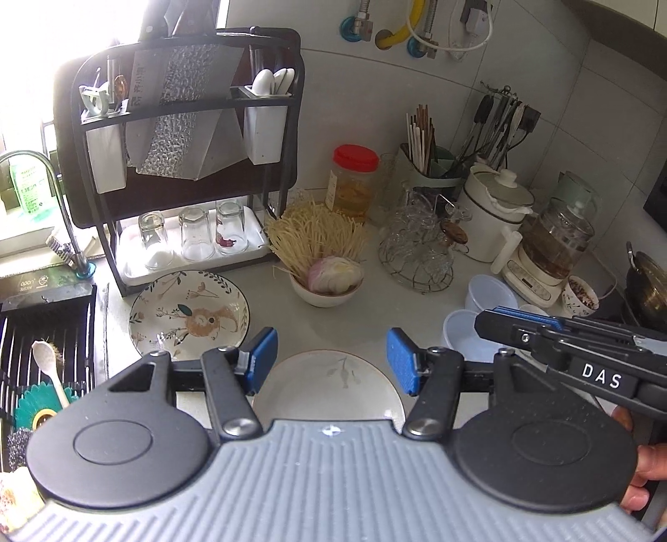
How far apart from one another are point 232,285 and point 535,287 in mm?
654

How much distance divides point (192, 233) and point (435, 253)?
1.421 feet

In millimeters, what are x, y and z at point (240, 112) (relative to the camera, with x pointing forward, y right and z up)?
(377, -125, 201)

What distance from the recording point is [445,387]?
7.7 cm

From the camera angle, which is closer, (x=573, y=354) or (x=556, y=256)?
(x=573, y=354)

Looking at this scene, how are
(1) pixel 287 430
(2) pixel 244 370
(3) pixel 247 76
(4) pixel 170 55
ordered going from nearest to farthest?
1. (1) pixel 287 430
2. (2) pixel 244 370
3. (4) pixel 170 55
4. (3) pixel 247 76

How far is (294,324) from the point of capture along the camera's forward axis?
480 mm

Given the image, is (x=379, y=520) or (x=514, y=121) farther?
(x=514, y=121)

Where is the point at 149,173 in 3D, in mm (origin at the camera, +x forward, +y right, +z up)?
(353, -243, 117)

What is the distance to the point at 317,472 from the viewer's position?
47 mm

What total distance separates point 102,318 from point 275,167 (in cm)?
38.8

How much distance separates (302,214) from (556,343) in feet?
1.333

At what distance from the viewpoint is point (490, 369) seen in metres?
0.091

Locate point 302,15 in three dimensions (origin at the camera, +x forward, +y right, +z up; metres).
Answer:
(0.411, -0.053, 0.422)

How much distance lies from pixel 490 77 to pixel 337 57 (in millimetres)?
467

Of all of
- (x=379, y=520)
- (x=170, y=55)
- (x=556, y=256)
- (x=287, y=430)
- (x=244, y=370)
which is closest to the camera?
(x=379, y=520)

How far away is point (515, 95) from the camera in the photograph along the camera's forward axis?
65.2 cm

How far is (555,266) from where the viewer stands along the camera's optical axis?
0.620 metres

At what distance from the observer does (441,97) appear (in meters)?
0.656

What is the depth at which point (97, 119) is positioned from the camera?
25.3cm

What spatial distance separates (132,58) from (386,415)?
0.535 m

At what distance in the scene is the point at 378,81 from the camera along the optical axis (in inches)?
22.37
